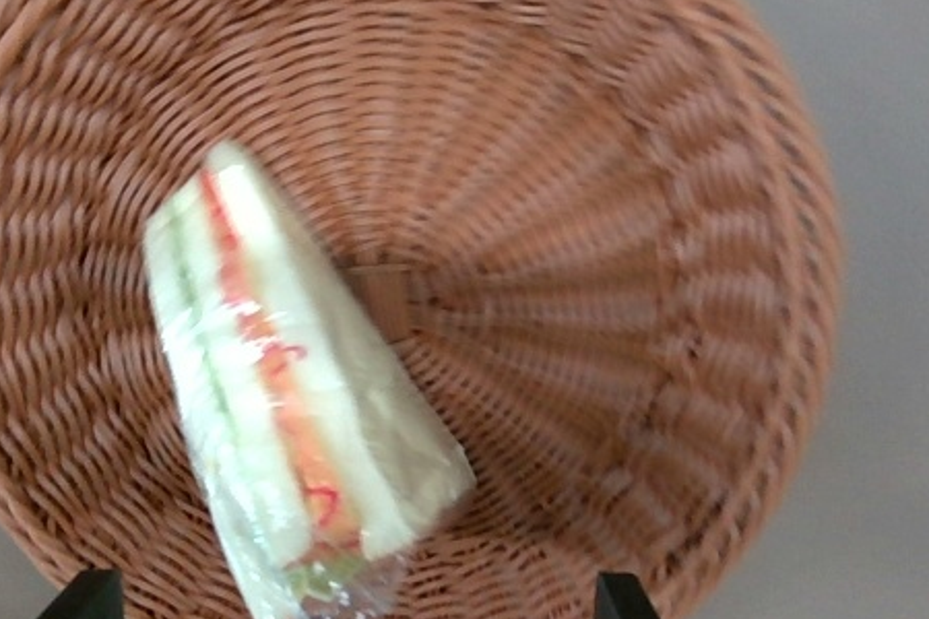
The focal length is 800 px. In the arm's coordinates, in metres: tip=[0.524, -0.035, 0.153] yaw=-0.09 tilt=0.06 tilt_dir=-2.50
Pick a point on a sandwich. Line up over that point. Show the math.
Sandwich: at (294, 424)
Where the gripper would land: (379, 517)
Offset right in the image ≈ -0.023 m
Offset up in the image ≈ 0.019 m
Image right, in the arm's axes = (cos(yaw), sin(yaw)) = (cos(-0.09), sin(-0.09)) = (0.996, -0.090)
Image up, in the arm's axes = (-sin(yaw), cos(yaw)) = (0.090, 0.996)
Move = offset right * image right + offset up * image up = -0.023 * (0.996, -0.090) + 0.019 * (0.090, 0.996) = (-0.021, 0.021) m
New position = tip + move = (0.524, -0.035) + (-0.021, 0.021) = (0.503, -0.014) m
Distance to move = sqrt((-0.021)^2 + 0.021^2) = 0.030 m
Lined up before the move (within 0.02 m)? 0.030 >= 0.02, so no
